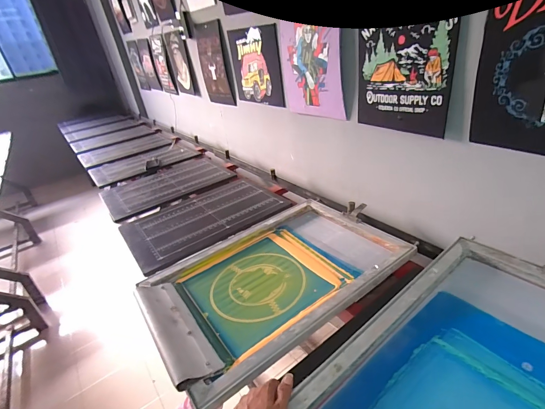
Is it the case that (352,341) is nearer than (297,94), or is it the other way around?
(352,341)

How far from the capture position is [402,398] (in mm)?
493

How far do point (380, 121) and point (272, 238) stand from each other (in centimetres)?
50.1

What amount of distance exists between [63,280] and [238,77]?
6.074ft

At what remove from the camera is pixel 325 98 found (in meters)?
1.075

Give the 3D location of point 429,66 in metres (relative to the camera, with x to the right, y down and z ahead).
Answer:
(0.392, -0.344, 0.754)

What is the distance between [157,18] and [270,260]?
70.06 inches

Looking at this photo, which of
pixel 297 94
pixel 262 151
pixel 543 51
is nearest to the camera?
pixel 543 51

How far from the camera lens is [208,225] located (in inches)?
46.12

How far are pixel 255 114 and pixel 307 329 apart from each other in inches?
45.30

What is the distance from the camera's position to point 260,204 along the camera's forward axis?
1.267 metres

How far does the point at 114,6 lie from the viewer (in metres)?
2.301

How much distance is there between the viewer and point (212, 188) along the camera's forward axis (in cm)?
151.8

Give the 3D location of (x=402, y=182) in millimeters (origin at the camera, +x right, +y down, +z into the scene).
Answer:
(434, -73, 1013)

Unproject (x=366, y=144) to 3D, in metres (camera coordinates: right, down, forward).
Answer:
(0.329, -0.210, 1.068)

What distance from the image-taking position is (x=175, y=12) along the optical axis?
164.8 centimetres

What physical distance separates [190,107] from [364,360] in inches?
75.52

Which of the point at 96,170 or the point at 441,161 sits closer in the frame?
the point at 441,161

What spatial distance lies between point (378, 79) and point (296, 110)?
15.76 inches

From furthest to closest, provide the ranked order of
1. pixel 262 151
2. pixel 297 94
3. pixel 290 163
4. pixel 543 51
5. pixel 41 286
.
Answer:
pixel 41 286 → pixel 262 151 → pixel 290 163 → pixel 297 94 → pixel 543 51

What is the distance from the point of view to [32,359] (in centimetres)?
176.9

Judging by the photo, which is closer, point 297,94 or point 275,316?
point 275,316

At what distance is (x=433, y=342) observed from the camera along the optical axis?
0.557 m
